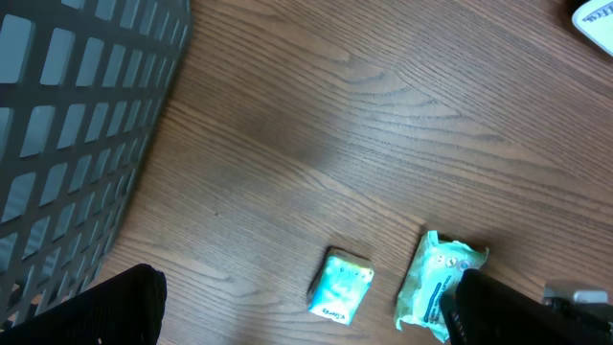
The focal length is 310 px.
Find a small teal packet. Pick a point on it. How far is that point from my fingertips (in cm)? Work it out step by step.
Where the fingertips would meet: at (304, 283), depth ~ 9.5 cm
Small teal packet: at (443, 259), depth ~ 33.5 cm
Forward = object depth - fingertip depth = 33.5 - 9.5 = 24.0 cm
Right of the fingertips ~ 14.8 cm
Down from the fingertips ~ 5.9 cm
Total distance = sqrt(forward**2 + right**2 + down**2) = sqrt(24.0**2 + 14.8**2 + 5.9**2) = 28.8 cm
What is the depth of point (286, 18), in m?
0.305
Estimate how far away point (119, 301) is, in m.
0.077
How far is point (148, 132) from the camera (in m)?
0.290
